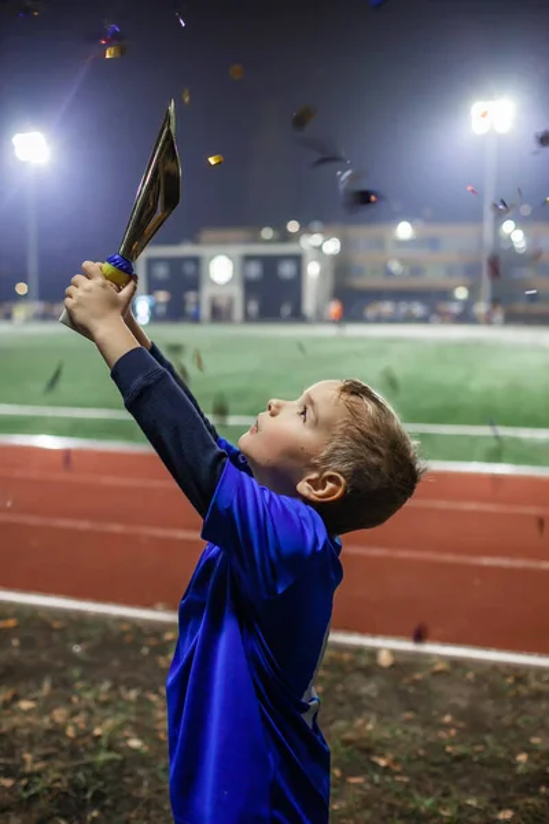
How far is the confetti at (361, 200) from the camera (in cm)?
196.4
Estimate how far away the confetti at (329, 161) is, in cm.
208.8
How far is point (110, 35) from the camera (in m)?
1.805
